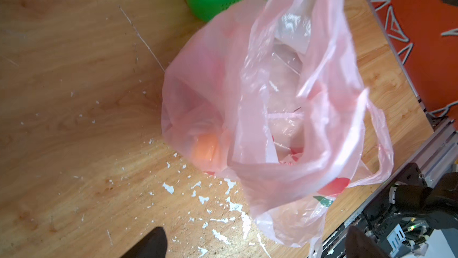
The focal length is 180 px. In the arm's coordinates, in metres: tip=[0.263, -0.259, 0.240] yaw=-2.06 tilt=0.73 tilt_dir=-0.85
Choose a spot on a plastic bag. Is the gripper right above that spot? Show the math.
Plastic bag: at (267, 102)
Going straight down, the gripper lands at: (212, 193)
Gap right in the picture ≈ 0.019 m
Gap up in the picture ≈ 0.081 m
Picture right, in the arm's axes = (cos(yaw), sin(yaw)) = (cos(-2.06), sin(-2.06)) = (-0.470, -0.883)
Picture up, in the arm's axes = (-sin(yaw), cos(yaw)) = (0.883, -0.470)
Move = gap right × picture right + gap up × picture up = 0.019 × (-0.470, -0.883) + 0.081 × (0.883, -0.470) = (0.063, -0.055) m
Goal = tip + move = (0.263, -0.259) + (0.063, -0.055) = (0.326, -0.314) m
Length of the move = √(0.063² + (-0.055)²) = 0.084 m
Lined up (within 0.02 m)? 0.084 ≥ 0.02, so no
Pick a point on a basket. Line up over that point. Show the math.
Basket: at (206, 2)
Going straight down, the gripper lands at: (212, 193)
Gap right in the picture ≈ -0.028 m
Gap up in the picture ≈ 0.248 m
Picture right, in the arm's axes = (cos(yaw), sin(yaw)) = (cos(-2.06), sin(-2.06)) = (-0.470, -0.883)
Picture up, in the arm's axes = (-sin(yaw), cos(yaw)) = (0.883, -0.470)
Move = gap right × picture right + gap up × picture up = -0.028 × (-0.470, -0.883) + 0.248 × (0.883, -0.470) = (0.232, -0.092) m
Goal = tip + move = (0.263, -0.259) + (0.232, -0.092) = (0.495, -0.351) m
Length of the move = √(0.232² + (-0.092)²) = 0.250 m
Lined up before moving (within 0.02 m)? 0.250 ≥ 0.02, so no
